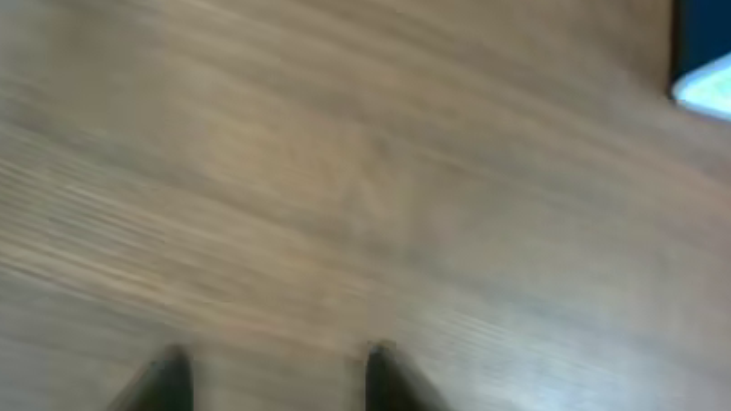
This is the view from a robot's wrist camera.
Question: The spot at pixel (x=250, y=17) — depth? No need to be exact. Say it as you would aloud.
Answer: Twenty-four centimetres

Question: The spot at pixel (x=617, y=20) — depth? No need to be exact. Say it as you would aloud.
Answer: Thirty-two centimetres

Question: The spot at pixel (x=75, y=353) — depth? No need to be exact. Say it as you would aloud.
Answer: Twenty centimetres

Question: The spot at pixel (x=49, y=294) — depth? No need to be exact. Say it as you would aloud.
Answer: Twenty centimetres

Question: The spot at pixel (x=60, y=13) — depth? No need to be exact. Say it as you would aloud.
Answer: Twenty-one centimetres

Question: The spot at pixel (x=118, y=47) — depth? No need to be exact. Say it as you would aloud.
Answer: Twenty-two centimetres

